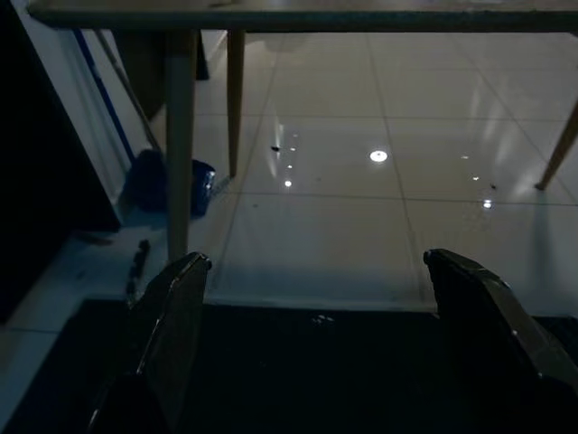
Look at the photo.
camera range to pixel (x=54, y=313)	939 mm
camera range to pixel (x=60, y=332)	900 mm
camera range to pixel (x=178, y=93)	559 mm
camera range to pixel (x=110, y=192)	1089 mm
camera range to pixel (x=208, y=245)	1090 mm
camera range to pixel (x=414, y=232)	1105 mm
